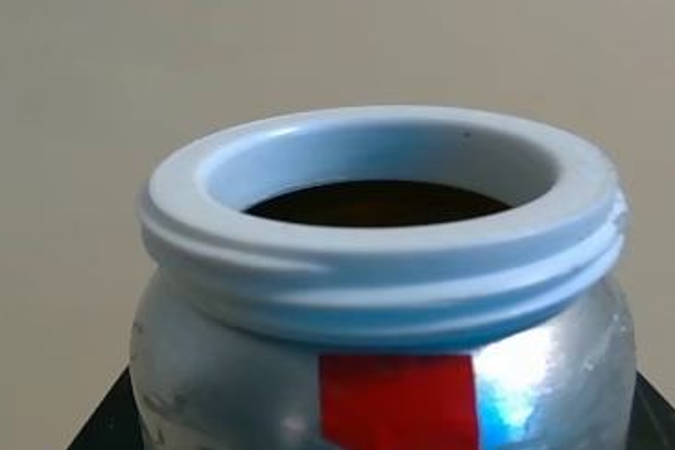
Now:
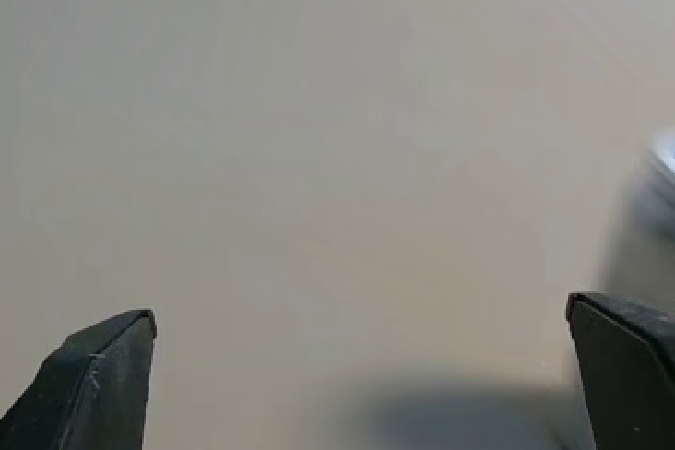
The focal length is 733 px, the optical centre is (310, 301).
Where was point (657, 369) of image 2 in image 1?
on the gripper
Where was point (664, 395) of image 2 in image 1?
on the gripper
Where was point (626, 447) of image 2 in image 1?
on the gripper
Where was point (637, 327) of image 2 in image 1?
on the gripper
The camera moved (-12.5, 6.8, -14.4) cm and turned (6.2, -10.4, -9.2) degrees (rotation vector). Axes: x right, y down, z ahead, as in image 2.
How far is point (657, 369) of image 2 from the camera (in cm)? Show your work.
Match in image 1: it moves with the camera, so can't triangulate
Depth by eye ≈ 9.8 cm
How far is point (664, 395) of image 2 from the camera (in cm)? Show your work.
Match in image 1: it moves with the camera, so can't triangulate
Depth by eye ≈ 9.5 cm
